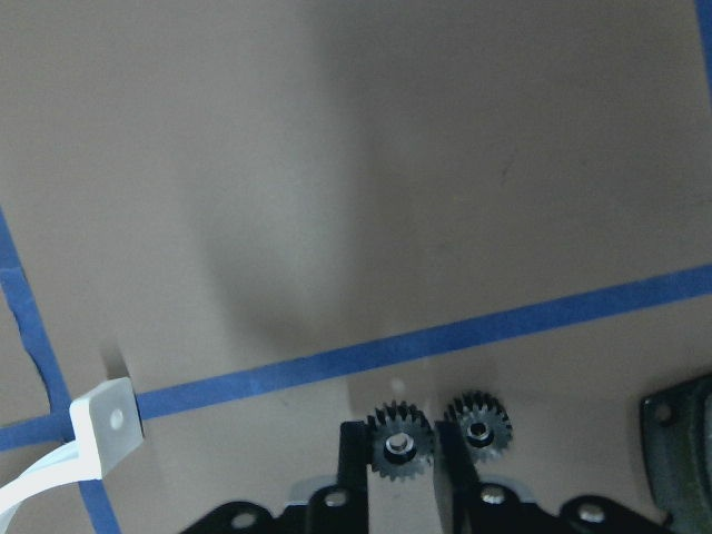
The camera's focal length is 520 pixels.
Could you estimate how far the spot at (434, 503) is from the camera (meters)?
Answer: 0.11 meters
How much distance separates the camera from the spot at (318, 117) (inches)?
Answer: 6 inches
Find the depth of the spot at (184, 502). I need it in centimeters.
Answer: 19 centimeters
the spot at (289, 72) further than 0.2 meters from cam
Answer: Nope
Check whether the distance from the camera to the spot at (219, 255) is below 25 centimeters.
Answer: Yep
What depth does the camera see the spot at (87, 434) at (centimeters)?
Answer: 16 centimeters
